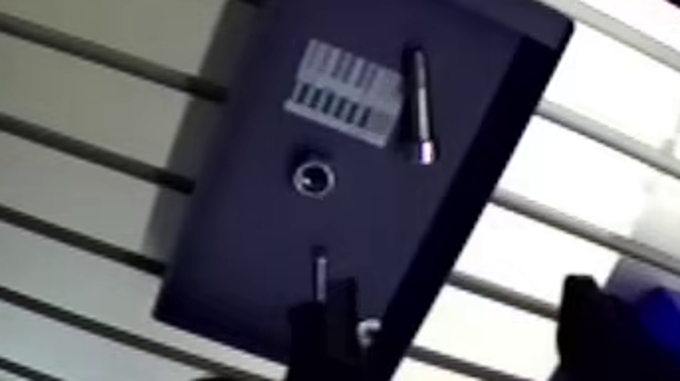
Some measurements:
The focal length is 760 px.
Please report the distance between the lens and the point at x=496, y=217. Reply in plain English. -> From where the picture was taken, the point at x=496, y=217 is about 37.8 cm away.
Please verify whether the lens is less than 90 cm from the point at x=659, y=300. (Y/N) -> Y
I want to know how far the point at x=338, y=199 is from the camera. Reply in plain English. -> The distance from the camera to the point at x=338, y=199 is 36.7 cm.
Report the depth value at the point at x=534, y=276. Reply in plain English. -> The point at x=534, y=276 sits 39.1 cm from the camera.
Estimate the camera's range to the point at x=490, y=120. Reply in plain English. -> Looking through the camera, the point at x=490, y=120 is about 34.8 cm away.
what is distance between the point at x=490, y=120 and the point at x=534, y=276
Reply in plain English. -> The straight-line distance between the point at x=490, y=120 and the point at x=534, y=276 is 9.5 cm.
